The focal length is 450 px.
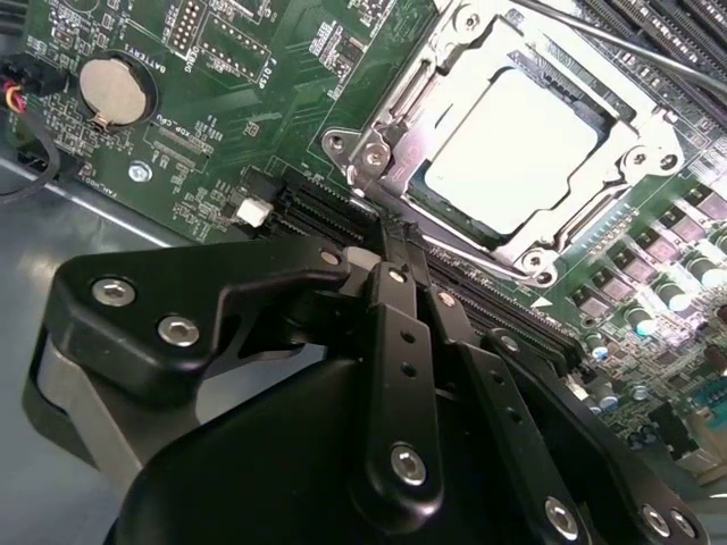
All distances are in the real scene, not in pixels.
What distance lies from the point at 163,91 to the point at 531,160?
118 mm

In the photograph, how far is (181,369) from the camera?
0.066 metres

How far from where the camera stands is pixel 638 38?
126 millimetres

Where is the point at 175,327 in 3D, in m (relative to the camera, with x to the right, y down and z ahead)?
(-0.029, 0.009, 0.071)

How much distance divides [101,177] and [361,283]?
10.6 cm

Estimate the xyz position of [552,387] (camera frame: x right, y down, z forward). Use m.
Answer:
(0.045, 0.027, 0.104)

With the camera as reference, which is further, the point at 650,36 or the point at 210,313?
the point at 650,36

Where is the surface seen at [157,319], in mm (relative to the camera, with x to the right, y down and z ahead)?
(-32, 8, 70)

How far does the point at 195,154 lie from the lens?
5.99 inches

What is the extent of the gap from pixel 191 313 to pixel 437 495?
4.7cm

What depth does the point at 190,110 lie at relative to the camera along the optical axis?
5.67 inches

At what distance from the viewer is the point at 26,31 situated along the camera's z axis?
133 millimetres

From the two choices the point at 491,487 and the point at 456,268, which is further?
the point at 456,268

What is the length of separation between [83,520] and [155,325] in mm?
233

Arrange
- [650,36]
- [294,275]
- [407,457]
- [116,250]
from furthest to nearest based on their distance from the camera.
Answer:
[116,250] → [650,36] → [294,275] → [407,457]

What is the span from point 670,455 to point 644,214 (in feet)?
0.379

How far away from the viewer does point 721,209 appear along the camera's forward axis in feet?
0.483

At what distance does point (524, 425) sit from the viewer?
0.082 meters

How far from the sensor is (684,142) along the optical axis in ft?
0.468

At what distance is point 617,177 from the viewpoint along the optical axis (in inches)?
5.83

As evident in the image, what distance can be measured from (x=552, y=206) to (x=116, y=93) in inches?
5.64

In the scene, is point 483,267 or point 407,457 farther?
point 483,267

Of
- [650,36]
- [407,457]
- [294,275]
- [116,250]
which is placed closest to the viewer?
[407,457]
